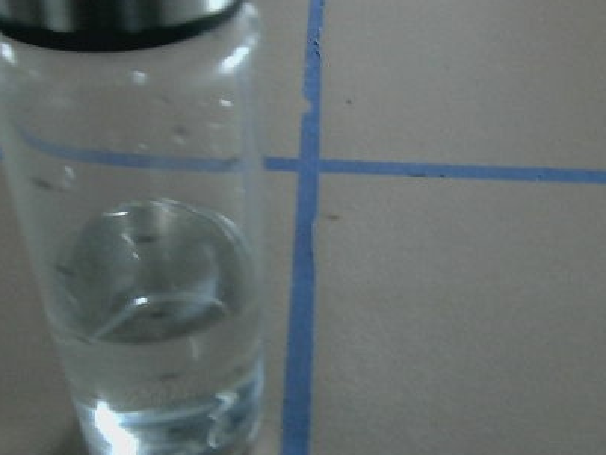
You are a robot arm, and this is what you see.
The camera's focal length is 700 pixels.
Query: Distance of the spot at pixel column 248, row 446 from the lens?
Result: 232 mm, roughly.
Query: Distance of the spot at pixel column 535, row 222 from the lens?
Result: 318 mm, roughly.
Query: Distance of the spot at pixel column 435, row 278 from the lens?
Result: 290 mm, roughly.
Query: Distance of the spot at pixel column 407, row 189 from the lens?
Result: 332 mm, roughly.
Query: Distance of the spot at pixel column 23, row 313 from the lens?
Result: 269 mm, roughly.
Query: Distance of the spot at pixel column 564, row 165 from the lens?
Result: 350 mm, roughly.
